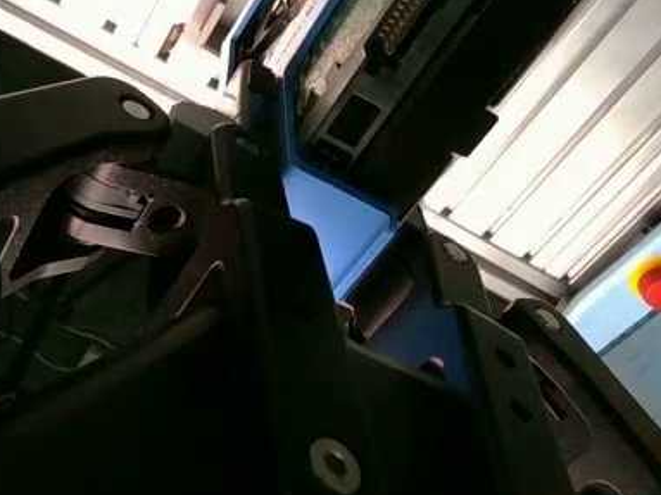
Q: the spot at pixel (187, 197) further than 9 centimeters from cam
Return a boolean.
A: true
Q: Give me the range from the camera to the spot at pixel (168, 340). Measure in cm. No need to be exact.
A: 8 centimeters
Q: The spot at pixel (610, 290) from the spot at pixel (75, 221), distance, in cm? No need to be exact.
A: 50 centimeters
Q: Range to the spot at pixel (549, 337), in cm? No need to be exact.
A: 13 centimeters
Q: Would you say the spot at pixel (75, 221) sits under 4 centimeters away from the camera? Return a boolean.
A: false
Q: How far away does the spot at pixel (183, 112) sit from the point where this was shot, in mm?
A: 122 millimeters
